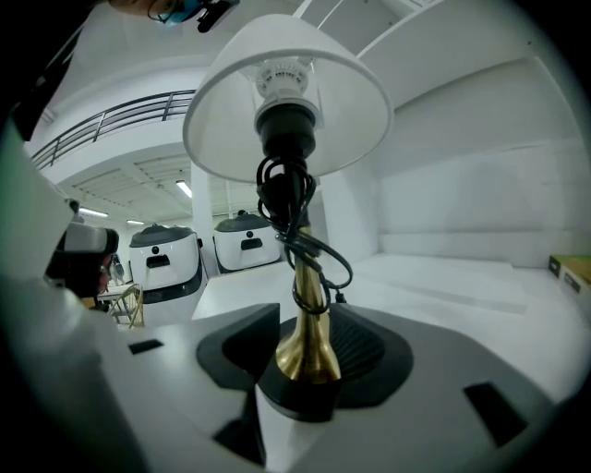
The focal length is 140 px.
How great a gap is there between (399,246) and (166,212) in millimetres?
5135

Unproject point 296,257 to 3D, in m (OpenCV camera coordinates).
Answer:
(0.000, 0.019, 0.110)

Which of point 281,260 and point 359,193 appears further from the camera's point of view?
point 281,260

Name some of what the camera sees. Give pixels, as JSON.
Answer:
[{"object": "shade", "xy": [222, 103]}, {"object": "brass stem", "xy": [309, 341]}, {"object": "black cord", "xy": [288, 199]}]

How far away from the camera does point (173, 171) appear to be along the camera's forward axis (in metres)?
2.25

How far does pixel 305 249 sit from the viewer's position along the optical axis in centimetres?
10.7

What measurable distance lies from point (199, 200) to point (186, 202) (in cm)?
297.8

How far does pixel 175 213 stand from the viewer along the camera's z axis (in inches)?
138.12

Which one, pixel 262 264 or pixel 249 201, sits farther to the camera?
pixel 249 201

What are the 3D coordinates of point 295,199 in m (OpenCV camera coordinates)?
(-0.001, -0.027, 0.108)

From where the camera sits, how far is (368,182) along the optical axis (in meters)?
0.45

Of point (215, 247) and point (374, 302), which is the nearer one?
point (374, 302)

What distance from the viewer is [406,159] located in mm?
343

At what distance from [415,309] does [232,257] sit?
1.05m

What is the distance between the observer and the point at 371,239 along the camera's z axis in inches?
17.56

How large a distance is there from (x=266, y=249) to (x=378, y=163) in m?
0.94

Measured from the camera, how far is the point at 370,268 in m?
0.35

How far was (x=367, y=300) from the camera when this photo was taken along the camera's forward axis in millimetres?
220
